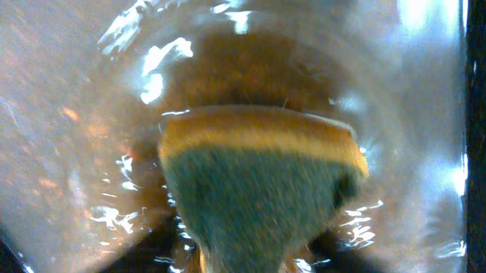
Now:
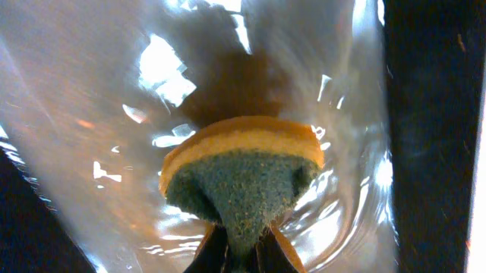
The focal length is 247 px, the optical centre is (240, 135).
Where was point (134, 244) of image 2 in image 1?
out of view
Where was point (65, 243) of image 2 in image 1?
out of view
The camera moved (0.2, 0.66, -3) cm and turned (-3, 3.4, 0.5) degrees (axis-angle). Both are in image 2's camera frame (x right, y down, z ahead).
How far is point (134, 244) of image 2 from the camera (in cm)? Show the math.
Same point in image 1: out of view, so can't triangulate
Depth ≈ 13.7 cm
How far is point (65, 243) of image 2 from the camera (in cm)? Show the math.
Same point in image 1: out of view, so can't triangulate
Depth ≈ 13.0 cm
